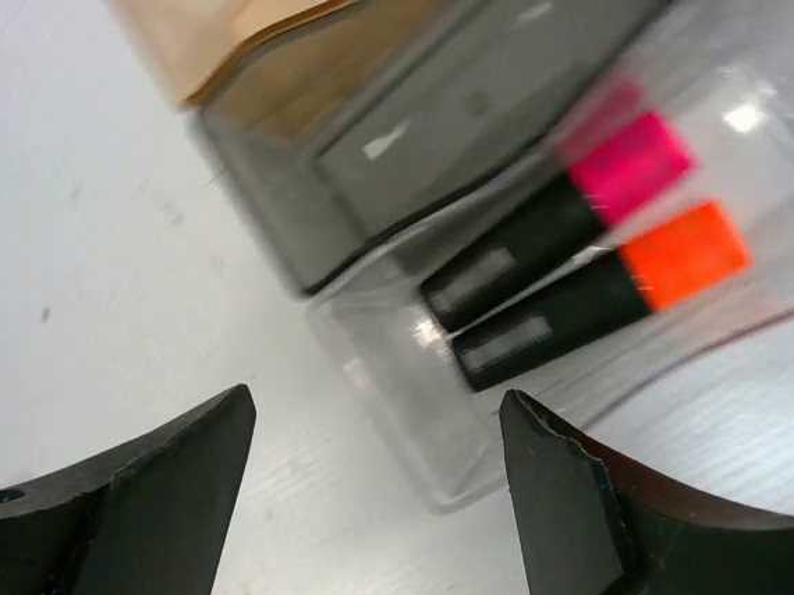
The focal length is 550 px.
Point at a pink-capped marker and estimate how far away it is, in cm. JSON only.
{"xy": [552, 209], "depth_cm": 19.1}
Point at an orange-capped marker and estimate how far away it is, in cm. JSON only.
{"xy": [594, 300], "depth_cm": 18.6}
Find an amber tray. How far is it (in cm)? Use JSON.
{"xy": [238, 31], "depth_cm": 18.3}
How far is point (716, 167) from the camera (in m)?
0.188
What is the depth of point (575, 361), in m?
0.211
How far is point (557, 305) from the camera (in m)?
0.190
